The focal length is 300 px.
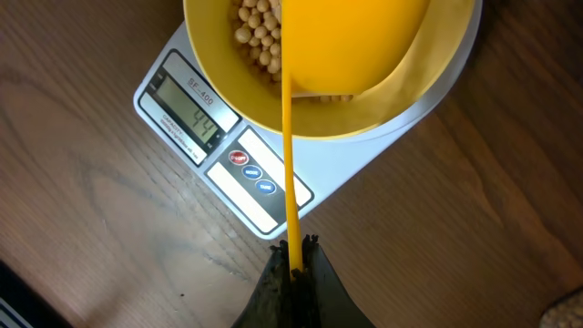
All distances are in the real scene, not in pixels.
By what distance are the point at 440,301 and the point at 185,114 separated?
0.795 feet

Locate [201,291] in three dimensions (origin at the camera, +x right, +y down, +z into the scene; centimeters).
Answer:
(-8.0, 11.8, 27.1)

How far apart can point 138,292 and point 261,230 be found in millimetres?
157

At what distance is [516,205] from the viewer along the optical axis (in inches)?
8.03

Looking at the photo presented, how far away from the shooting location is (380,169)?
0.215 m

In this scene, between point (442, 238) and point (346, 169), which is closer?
point (346, 169)

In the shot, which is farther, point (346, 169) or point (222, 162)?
point (222, 162)

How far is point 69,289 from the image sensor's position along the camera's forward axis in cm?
30.1

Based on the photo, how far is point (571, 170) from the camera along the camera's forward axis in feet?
0.632

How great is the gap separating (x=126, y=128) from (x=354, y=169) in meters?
0.188

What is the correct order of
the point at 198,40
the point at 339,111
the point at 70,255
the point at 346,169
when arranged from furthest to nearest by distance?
the point at 70,255
the point at 346,169
the point at 339,111
the point at 198,40

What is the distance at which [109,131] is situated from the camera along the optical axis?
0.814ft

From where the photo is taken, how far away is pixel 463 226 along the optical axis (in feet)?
0.702

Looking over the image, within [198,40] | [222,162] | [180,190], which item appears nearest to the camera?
[198,40]

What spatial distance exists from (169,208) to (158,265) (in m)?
0.061

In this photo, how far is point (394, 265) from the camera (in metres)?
0.231

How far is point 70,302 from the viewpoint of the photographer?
305 millimetres

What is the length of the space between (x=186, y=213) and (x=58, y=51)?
0.168m

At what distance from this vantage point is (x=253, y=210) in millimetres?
223

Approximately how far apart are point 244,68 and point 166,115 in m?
0.093

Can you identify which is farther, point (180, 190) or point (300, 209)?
point (180, 190)

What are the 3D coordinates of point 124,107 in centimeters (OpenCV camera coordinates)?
(-13.5, -4.5, 24.0)

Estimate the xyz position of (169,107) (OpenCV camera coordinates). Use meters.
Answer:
(-0.086, -0.040, 0.214)
